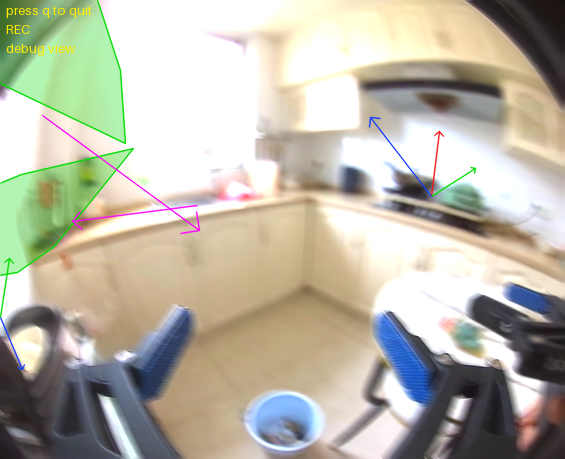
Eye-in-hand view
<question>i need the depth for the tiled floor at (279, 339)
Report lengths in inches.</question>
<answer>52.0</answer>
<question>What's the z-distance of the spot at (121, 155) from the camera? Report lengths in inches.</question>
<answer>44.5</answer>
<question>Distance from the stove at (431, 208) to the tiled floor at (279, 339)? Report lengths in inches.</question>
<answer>46.1</answer>
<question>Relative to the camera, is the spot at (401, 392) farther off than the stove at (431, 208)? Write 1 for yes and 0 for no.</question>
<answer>0</answer>
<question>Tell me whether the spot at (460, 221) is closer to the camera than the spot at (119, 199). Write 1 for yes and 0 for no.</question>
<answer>1</answer>
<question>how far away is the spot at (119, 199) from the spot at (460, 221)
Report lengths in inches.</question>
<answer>81.8</answer>
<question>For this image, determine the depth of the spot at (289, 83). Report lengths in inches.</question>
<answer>62.8</answer>
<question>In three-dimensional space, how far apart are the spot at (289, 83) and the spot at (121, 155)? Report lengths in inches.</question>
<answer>56.5</answer>
